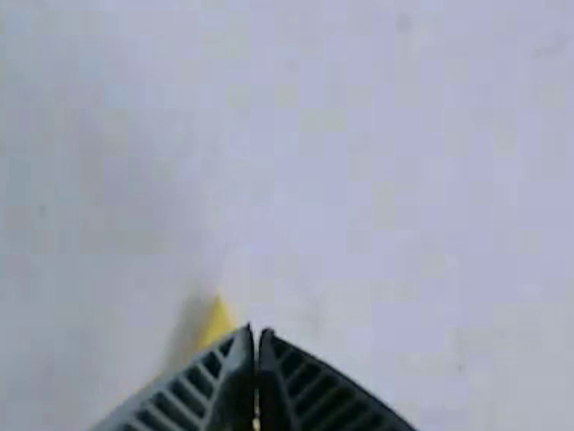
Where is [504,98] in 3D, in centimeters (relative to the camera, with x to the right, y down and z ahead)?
(5.5, -2.9, 17.3)

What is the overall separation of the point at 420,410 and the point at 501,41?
9.4 centimetres

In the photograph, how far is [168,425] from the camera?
9.6 cm

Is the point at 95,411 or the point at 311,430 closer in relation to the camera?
the point at 311,430

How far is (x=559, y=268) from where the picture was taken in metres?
0.17

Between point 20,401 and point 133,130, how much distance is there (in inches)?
2.52

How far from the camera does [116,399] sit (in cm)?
15.0

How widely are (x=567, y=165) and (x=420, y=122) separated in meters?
0.04

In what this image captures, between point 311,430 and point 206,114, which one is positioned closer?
point 311,430

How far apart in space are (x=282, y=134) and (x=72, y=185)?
0.161 feet

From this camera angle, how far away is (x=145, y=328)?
0.501 ft

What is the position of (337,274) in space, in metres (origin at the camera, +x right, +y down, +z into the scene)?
(0.012, 0.014, 0.160)

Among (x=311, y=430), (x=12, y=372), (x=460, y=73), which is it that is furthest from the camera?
(x=460, y=73)

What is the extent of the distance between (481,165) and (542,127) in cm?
1.9

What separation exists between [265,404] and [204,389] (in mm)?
11

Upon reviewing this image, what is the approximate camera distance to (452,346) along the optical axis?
0.530 ft

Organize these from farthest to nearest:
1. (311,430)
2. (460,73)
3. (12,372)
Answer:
(460,73)
(12,372)
(311,430)

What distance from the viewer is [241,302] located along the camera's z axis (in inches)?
6.15

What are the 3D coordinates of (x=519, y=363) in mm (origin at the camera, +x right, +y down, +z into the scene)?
(56, 35, 163)

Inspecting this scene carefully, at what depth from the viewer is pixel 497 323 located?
0.16 meters

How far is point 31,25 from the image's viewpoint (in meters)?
0.16

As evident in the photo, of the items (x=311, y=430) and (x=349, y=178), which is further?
(x=349, y=178)

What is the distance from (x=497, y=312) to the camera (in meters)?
0.16
